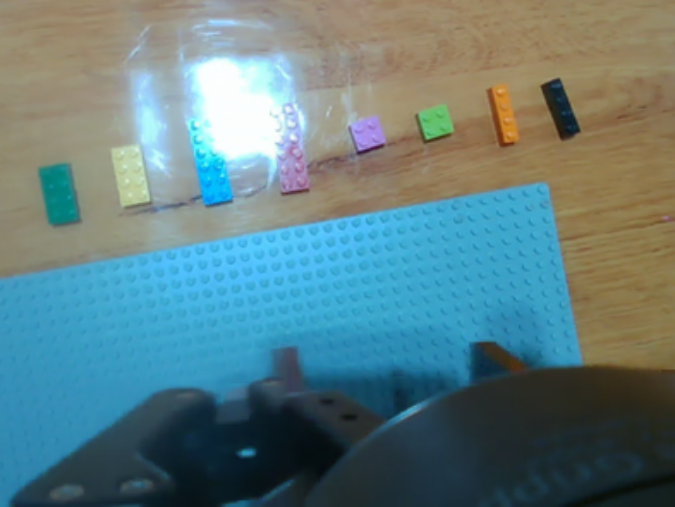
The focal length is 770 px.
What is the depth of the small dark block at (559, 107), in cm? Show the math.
Physical span ≈ 3.3 cm
Opposite edges: (550, 81), (571, 137)
Span in the image = sqrt((571 - 550)^2 + (137 - 81)^2) = 60 px
Depth = focal length * physical span / span in the image = 770 * 3.3 / 60 = 42.4 cm
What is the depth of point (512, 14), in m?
0.44
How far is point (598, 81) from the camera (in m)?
0.44
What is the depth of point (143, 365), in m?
0.42
